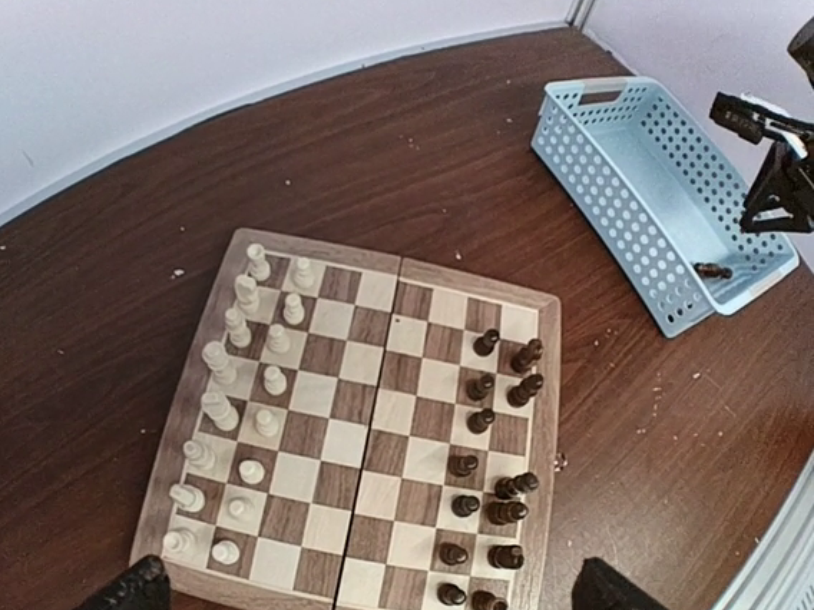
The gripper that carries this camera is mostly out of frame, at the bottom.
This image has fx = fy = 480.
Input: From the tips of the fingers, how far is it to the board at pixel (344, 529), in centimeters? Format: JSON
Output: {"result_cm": 22.6}
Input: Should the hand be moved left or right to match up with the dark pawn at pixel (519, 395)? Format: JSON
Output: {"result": "right"}
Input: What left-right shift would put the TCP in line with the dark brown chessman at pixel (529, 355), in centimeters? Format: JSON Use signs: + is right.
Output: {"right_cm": 11.4}
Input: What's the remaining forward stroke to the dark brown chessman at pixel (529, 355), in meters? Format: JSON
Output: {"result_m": 0.244}
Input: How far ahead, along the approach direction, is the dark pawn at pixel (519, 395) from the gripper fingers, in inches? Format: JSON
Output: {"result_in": 9.1}
